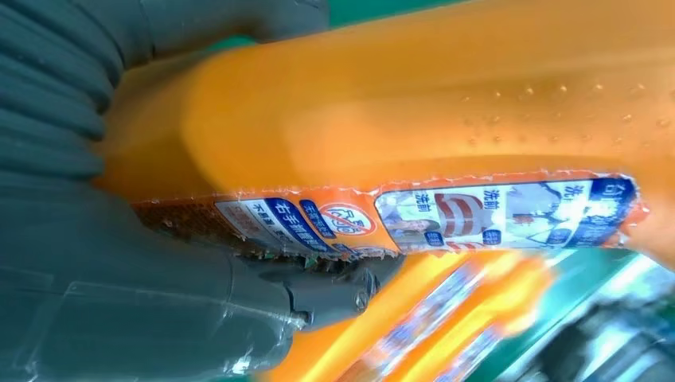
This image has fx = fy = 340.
Could you work out the distance between the spot at pixel <532, 301> and the spot at pixel <571, 366>? [centimeters]
48.3cm

How far into the scene is the spot at pixel <636, 286>, counting from the camera? [centimeters]
76.4cm

So is the spot at pixel <524, 282> further from the camera than 80cm, would you say?
no

